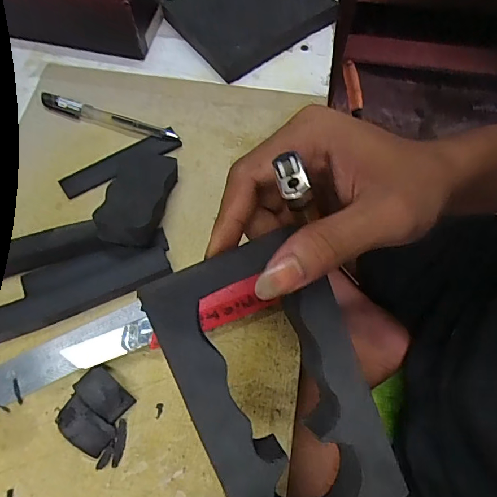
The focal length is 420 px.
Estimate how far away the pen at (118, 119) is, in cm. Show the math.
Edge pixels: (40, 99), (179, 139)
Real span parallel to the image plane ≈ 13.2 cm
Span in the image = √((179 − 40)² + (139 − 99)²) = 145 px
Depth = focal length × real span ÷ span in the image = 420 × 13.2 ÷ 145 = 38.2 cm
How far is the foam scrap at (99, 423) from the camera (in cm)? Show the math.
Edge pixels: (65, 403), (122, 456)
Real span parallel to the image plane ≈ 5.2 cm
Span in the image = √((122 − 65)² + (456 − 403)²) = 78 px
Depth = focal length × real span ÷ span in the image = 420 × 5.2 ÷ 78 = 28.0 cm
